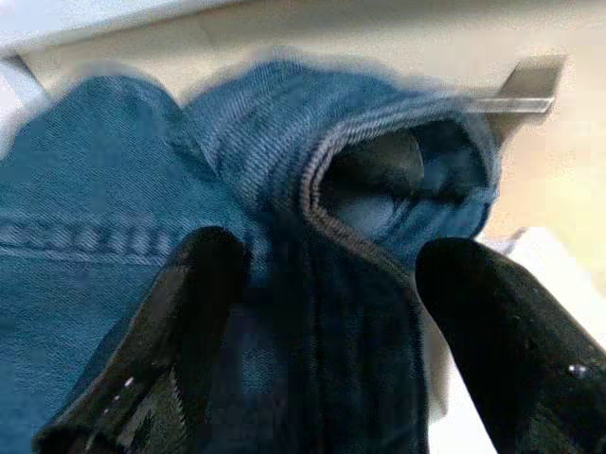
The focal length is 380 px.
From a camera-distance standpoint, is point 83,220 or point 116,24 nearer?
point 83,220

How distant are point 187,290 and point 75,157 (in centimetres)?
8.0

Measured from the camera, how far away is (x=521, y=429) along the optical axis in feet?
0.203

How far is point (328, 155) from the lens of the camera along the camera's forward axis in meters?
0.084

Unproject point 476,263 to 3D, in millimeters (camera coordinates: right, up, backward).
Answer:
(36, -9, -78)

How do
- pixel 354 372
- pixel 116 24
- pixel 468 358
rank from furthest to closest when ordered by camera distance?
pixel 116 24, pixel 354 372, pixel 468 358

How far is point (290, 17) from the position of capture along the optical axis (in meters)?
0.162

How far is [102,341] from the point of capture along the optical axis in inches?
2.37

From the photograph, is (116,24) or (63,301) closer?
(63,301)

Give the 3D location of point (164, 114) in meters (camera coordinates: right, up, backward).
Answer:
(-0.043, 0.033, -0.118)

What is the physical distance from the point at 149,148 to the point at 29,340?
6.3 centimetres

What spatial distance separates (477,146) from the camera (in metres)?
0.117

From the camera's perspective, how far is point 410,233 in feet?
0.389

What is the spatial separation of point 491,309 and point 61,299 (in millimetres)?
111

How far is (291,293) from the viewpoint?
0.108 metres

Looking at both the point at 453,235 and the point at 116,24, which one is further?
the point at 116,24

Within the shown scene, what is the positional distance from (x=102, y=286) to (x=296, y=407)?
0.065 meters

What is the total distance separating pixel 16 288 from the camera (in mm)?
109

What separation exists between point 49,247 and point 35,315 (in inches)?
0.77

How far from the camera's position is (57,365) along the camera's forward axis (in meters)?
0.104

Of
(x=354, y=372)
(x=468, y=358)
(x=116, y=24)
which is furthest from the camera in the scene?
(x=116, y=24)

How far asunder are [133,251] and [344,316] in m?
0.063

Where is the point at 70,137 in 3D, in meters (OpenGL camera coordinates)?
(-0.074, 0.027, -0.122)
